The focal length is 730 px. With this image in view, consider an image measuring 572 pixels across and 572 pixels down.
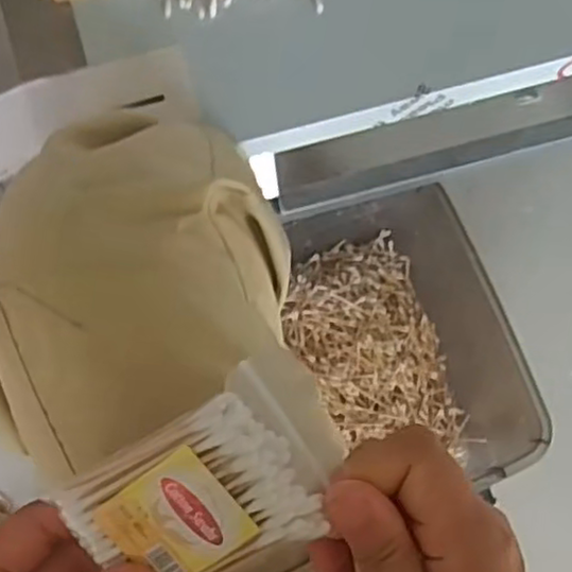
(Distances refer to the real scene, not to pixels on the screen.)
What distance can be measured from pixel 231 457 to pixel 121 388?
84mm

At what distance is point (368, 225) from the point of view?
0.976m

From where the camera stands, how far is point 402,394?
94.0cm

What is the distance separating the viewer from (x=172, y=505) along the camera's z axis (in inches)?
9.24

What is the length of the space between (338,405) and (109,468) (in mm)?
693

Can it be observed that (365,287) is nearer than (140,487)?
No

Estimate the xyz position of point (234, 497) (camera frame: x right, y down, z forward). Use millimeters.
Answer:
(-17, 70, 235)

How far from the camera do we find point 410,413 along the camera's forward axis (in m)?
0.942

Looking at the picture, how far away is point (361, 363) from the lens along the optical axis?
3.030 feet

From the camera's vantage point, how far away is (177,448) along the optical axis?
23.4 cm

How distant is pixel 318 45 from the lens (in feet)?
2.381

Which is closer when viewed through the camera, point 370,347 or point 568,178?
point 370,347

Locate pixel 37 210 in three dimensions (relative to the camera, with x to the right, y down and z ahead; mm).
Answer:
(-107, -31, 317)

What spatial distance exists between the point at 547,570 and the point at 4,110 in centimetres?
86.3

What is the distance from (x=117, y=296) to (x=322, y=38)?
488 millimetres

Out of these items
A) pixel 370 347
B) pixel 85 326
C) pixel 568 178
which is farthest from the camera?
pixel 568 178

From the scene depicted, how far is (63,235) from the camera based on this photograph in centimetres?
30.8

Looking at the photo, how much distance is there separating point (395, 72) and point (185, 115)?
23.7 centimetres

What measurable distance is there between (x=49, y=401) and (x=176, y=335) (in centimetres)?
6.1

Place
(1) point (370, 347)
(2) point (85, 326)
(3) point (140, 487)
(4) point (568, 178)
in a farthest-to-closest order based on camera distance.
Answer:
(4) point (568, 178), (1) point (370, 347), (2) point (85, 326), (3) point (140, 487)

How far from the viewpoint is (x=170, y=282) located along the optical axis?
31.0 centimetres

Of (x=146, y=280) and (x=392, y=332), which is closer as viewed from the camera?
(x=146, y=280)

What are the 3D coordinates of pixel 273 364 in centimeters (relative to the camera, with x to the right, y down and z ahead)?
(-0.6, 3.7, 33.7)
